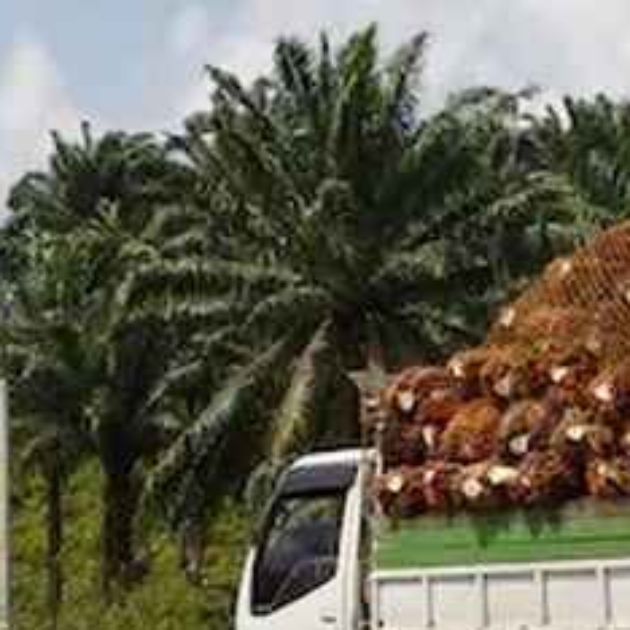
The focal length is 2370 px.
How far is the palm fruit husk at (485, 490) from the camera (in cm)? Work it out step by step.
Edges: (459, 485), (518, 485)
True size ≈ 33.9 cm
Apparent size = 518 − 459 = 59 px
Distance = focal length × true size / apparent size = 2370 × 33.9 / 59 = 1361.7 cm
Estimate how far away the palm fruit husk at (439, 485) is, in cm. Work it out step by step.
Edges: (441, 462), (441, 515)
True size ≈ 31.0 cm
Apparent size = 515 − 462 = 53 px
Distance = focal length × true size / apparent size = 2370 × 31.0 / 53 = 1386.2 cm
